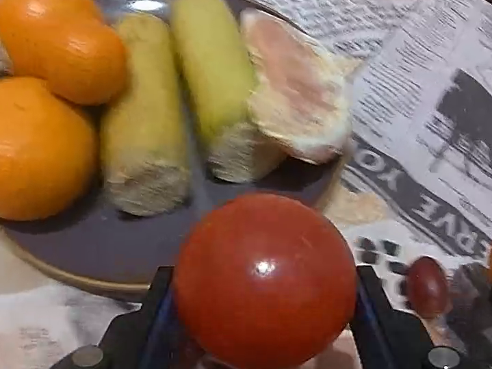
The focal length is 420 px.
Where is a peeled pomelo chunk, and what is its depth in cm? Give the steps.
Pixel: (298, 88)
Edges: (255, 84), (351, 93)
Size in the image = √((351 − 255)² + (93 − 84)²) = 96 px
Actual size ≈ 4.5 cm
Depth = focal length × actual size ÷ size in the image = 420 × 4.5 ÷ 96 = 19.7 cm
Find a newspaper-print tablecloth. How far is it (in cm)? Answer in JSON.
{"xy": [473, 85], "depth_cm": 27.2}
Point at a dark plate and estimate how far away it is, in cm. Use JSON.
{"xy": [103, 256], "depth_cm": 15.7}
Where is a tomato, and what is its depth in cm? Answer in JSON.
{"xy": [265, 281], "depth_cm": 8.9}
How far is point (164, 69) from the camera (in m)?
0.19
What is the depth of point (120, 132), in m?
0.16
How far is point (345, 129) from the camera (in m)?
0.18
